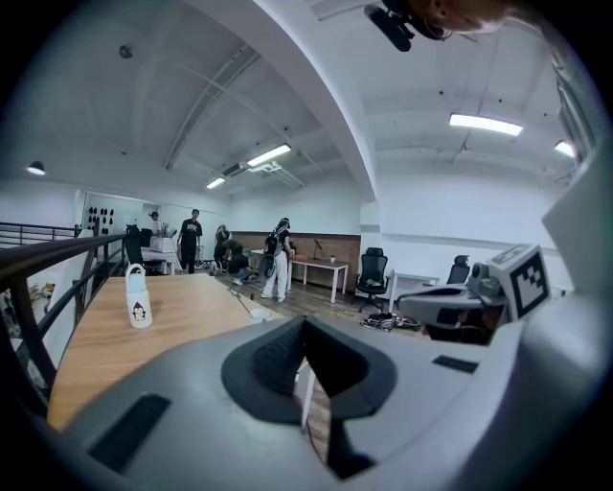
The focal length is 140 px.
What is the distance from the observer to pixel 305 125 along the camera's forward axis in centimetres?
226.6

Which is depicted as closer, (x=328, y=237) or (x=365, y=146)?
(x=365, y=146)

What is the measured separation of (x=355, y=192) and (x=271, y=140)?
228.7cm

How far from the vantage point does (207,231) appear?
4.78 meters

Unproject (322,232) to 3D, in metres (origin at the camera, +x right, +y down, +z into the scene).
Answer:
(0.447, -0.318, 3.635)

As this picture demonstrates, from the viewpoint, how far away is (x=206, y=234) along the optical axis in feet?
15.61

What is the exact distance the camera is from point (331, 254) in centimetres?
349.4

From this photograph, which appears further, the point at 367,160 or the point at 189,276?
the point at 367,160

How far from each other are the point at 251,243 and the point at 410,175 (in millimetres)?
4975

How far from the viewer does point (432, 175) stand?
2280mm

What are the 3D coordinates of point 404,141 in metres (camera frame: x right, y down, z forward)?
(2.030, -2.108, 2.201)

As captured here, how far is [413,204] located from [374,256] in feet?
4.55

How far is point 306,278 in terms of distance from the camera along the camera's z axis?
382.3 cm

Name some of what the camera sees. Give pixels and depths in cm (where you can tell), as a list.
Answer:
- cup (259, 315): 42.8 cm
- bottle (140, 297)
- tabletop (163, 331)

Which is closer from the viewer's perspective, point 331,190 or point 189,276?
point 189,276

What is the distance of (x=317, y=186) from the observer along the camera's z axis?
3730mm

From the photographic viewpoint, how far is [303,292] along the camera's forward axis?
316.3 cm

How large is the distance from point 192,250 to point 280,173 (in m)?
2.88
